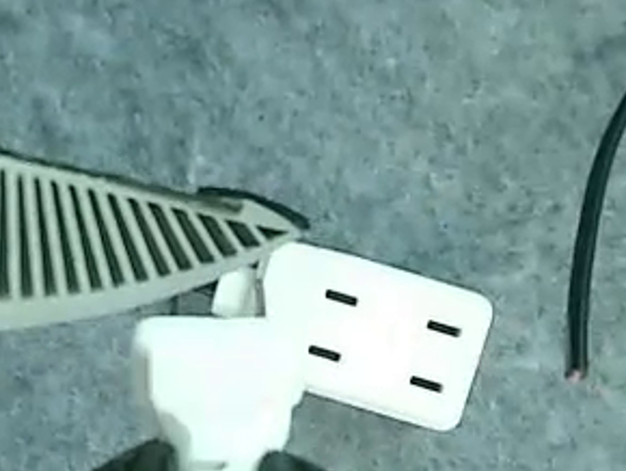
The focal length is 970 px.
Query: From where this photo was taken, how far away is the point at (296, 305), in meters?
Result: 0.200 meters
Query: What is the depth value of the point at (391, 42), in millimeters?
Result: 212 millimeters
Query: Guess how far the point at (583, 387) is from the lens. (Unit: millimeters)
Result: 217 millimeters
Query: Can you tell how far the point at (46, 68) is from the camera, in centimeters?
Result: 20.8 centimeters
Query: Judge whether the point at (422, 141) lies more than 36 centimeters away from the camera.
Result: no
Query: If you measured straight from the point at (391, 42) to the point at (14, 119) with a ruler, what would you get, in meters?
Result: 0.082 meters
